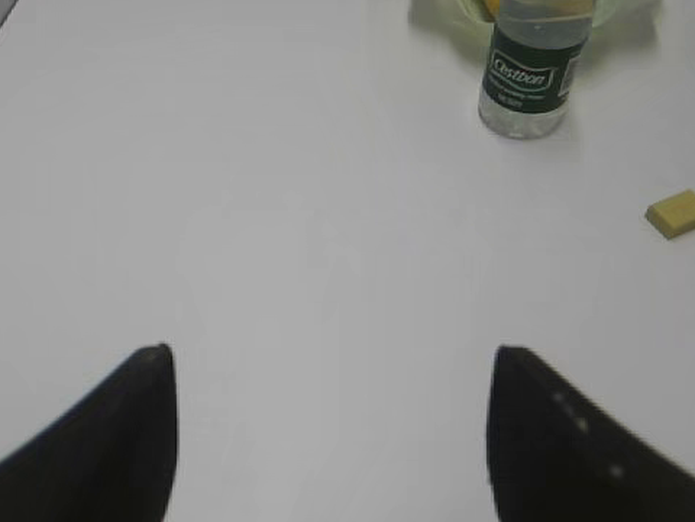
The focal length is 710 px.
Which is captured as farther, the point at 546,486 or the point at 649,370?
the point at 649,370

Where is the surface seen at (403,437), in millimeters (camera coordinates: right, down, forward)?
(27, 87, 364)

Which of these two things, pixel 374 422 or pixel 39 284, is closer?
pixel 374 422

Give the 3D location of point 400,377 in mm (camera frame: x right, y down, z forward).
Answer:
(28, 61, 383)

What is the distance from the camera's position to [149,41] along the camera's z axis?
0.556m

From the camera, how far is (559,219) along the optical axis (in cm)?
45.2

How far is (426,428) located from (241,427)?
0.305ft

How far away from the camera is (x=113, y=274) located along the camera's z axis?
0.418 meters

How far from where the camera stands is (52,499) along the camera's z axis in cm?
7.5

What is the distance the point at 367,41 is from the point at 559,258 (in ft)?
0.798

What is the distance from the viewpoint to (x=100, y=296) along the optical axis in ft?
1.340

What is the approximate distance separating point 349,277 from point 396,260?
0.102 ft

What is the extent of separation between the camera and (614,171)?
1.571ft

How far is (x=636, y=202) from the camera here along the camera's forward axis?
1.516ft

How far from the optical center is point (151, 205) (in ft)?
1.482

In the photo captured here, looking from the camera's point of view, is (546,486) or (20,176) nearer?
(546,486)

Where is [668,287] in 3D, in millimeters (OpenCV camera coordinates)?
(183, 15, 423)

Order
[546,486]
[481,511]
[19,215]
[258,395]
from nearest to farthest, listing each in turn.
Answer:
[546,486] < [481,511] < [258,395] < [19,215]

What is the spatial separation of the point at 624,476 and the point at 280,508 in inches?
11.05

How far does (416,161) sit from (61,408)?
0.265m

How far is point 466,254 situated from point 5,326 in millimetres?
269

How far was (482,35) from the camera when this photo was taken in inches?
21.31

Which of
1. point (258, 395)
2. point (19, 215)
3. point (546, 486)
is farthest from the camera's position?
point (19, 215)
